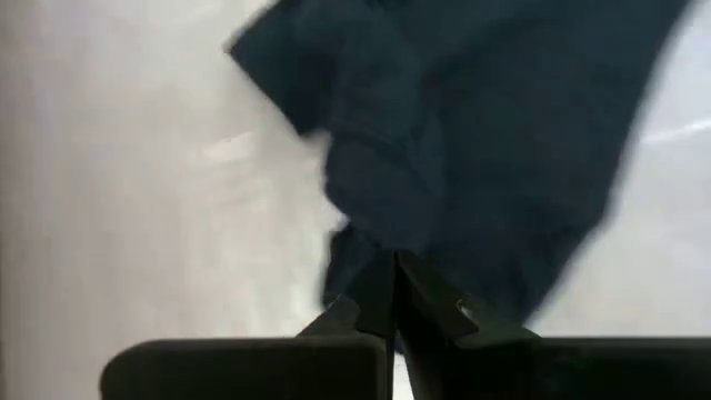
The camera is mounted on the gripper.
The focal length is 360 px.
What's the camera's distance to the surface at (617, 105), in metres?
0.214
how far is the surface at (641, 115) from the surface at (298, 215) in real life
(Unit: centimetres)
22.3
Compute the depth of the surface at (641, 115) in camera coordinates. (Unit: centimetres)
21.5
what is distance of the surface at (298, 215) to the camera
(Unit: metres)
0.244
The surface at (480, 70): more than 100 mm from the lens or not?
yes
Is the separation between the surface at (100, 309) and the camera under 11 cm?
no
